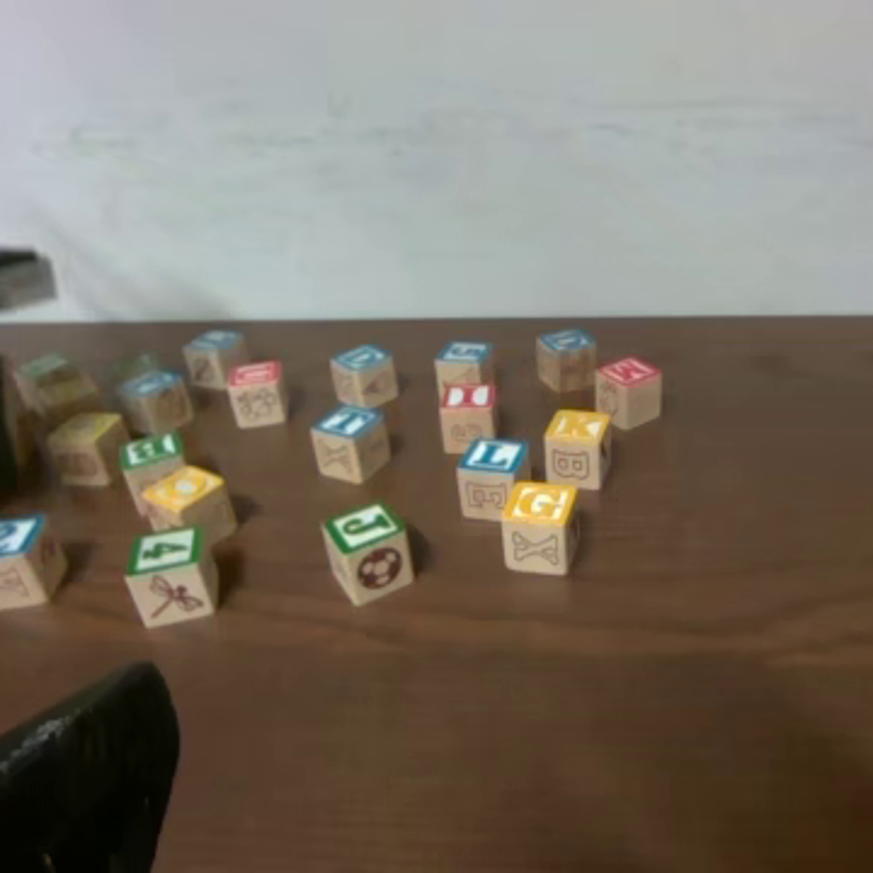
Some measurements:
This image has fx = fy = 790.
After the wrist spins the camera half a turn around its viewing axis, where would the green block at pixel (374, 522) be relative to the pale block at pixel (13, 566): left or right?
left
To crop the pale block at pixel (13, 566) out of this picture while leaving the green block at pixel (374, 522) in, which edge, left or right, should the crop come from?
left
